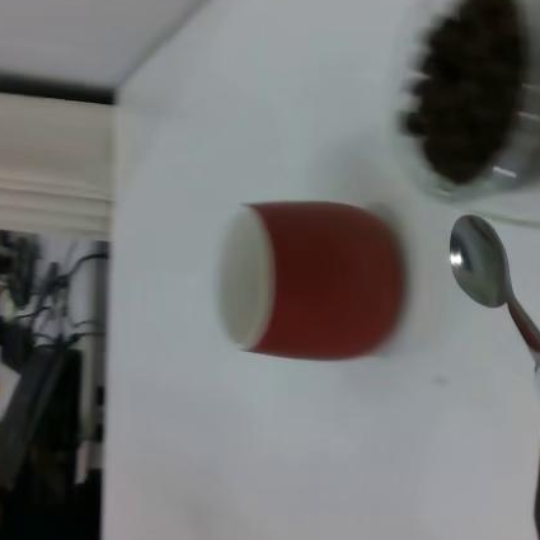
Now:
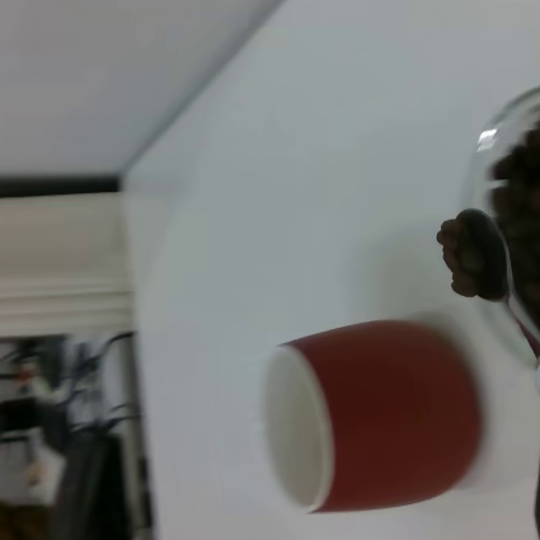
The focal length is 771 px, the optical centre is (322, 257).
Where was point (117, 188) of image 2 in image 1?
[111, 102]
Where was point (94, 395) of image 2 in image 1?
[60, 312]
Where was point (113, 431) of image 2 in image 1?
[74, 347]
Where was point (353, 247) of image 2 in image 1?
[319, 151]
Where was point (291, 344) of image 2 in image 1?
[250, 207]
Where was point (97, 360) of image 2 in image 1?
[67, 278]
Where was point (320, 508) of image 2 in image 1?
[254, 348]
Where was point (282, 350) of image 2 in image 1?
[243, 210]
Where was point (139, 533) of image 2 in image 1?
[86, 442]
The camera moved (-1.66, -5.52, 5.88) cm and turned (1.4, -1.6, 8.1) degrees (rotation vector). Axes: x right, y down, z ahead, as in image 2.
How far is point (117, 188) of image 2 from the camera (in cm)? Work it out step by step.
Match in image 1: (111, 102)
Lens distortion: small
Corrected for the turn = (111, 102) rotated by (-1.4, 1.6, -8.1) degrees = (117, 152)
Shift in y = 152 - 188 = -36 px
Pixels from centre = 152 - 257 = -105 px
Depth = (focal length * move down - pixels from centre * move ahead) / shift = (771 * (-5.52) - (-105) * 5.88) / (-36) = (-4255.92 - (-617.4)) / (-36) = -3638.52 / (-36) = 101.1 cm
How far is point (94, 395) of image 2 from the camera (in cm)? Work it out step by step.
Match in image 1: (60, 312)
Lens distortion: small
Corrected for the turn = (60, 312) rotated by (-1.4, 1.6, -8.1) degrees = (95, 365)
Shift in y = 365 - 395 = -30 px
Pixels from centre = 365 - 257 = 108 px
Depth = (focal length * move down - pixels from centre * move ahead) / shift = (771 * (-5.52) - 108 * 5.88) / (-30) = (-4255.92 - 635.04) / (-30) = -4890.96 / (-30) = 163.0 cm
